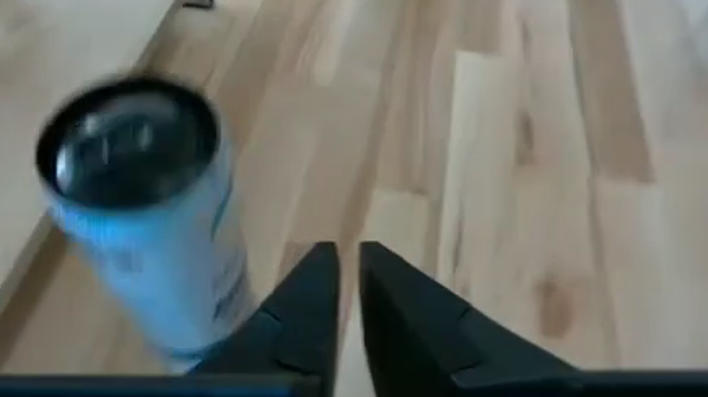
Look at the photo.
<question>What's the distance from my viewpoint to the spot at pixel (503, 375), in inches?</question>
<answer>Roughly 2.3 in from the viewpoint.</answer>
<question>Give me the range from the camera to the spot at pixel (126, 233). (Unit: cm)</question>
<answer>Maybe 14.4 cm.</answer>
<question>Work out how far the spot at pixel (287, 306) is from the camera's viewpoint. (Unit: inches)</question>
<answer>It's about 3.0 in away.</answer>
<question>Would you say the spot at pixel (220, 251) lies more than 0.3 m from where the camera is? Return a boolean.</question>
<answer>false</answer>
